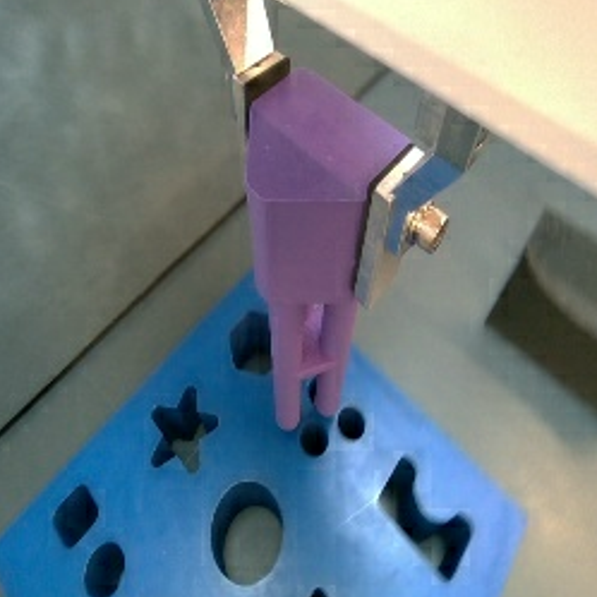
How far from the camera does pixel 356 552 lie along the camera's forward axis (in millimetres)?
216

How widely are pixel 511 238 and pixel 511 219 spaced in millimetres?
22

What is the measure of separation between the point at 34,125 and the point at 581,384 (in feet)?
1.515

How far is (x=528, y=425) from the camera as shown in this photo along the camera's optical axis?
0.302 metres

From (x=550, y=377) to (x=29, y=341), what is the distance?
17.00 inches

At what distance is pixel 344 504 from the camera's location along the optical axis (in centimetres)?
22.7

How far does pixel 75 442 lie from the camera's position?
0.955 ft

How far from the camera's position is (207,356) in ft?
0.889

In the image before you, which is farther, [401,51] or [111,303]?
[111,303]

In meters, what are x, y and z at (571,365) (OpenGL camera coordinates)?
(0.218, -0.040, -0.301)

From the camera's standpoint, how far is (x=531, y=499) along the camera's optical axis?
277 millimetres

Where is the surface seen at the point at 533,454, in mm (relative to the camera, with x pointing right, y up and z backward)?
(182, -91, -292)

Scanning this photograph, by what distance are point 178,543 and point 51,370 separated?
17.5 centimetres

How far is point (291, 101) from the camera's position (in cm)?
13.1

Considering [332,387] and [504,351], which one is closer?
[332,387]

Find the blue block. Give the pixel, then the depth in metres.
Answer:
(159, 507), 0.225 metres

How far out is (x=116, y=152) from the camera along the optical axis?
1.083 feet

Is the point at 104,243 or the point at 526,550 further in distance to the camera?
the point at 104,243
